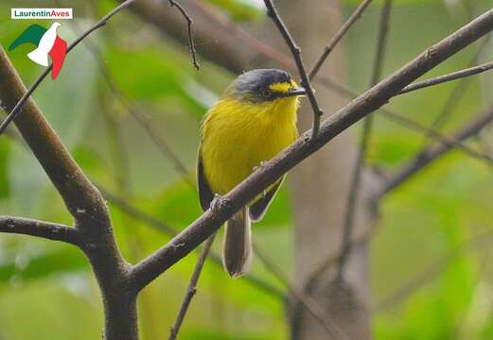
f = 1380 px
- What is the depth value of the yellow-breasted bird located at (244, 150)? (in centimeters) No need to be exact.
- Looks like 54 centimeters.
